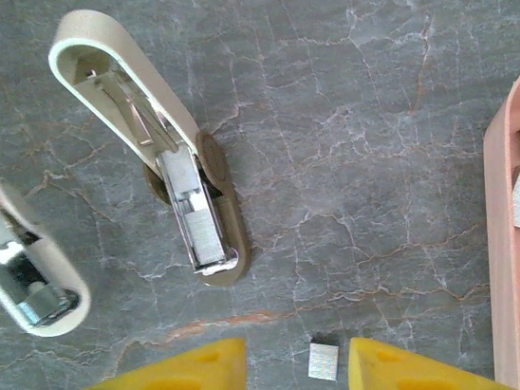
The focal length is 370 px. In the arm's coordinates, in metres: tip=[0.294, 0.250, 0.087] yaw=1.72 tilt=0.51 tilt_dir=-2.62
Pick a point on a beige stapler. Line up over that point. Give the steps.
Beige stapler: pixel (146, 124)
Going straight down, the gripper lands at: (331, 299)
Error right in the picture ≈ -0.066 m
Error up in the picture ≈ 0.072 m
Picture right, in the arm's axes = (cos(yaw), sin(yaw)) = (cos(1.72), sin(1.72)) = (-0.149, 0.989)
Picture up, in the arm's axes = (-sin(yaw), cos(yaw)) = (-0.989, -0.149)
Move = error right × picture right + error up × picture up = -0.066 × (-0.149, 0.989) + 0.072 × (-0.989, -0.149) = (-0.061, -0.076) m
Target = tip + move = (0.294, 0.250) + (-0.061, -0.076) = (0.233, 0.174) m
Distance to move = √((-0.061)² + (-0.076)²) = 0.097 m
Already lined up (within 0.02 m)? 0.097 ≥ 0.02, so no
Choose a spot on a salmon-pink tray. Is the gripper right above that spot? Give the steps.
Salmon-pink tray: pixel (494, 230)
Going straight down, the gripper lands at: (331, 299)
Error right in the picture ≈ 0.061 m
Error up in the picture ≈ 0.030 m
Picture right, in the arm's axes = (cos(yaw), sin(yaw)) = (cos(1.72), sin(1.72)) = (-0.149, 0.989)
Picture up, in the arm's axes = (-sin(yaw), cos(yaw)) = (-0.989, -0.149)
Move = error right × picture right + error up × picture up = 0.061 × (-0.149, 0.989) + 0.030 × (-0.989, -0.149) = (-0.039, 0.056) m
Target = tip + move = (0.294, 0.250) + (-0.039, 0.056) = (0.255, 0.306) m
Distance to move = √((-0.039)² + 0.056²) = 0.068 m
Lined up (within 0.02 m)? 0.068 ≥ 0.02, so no
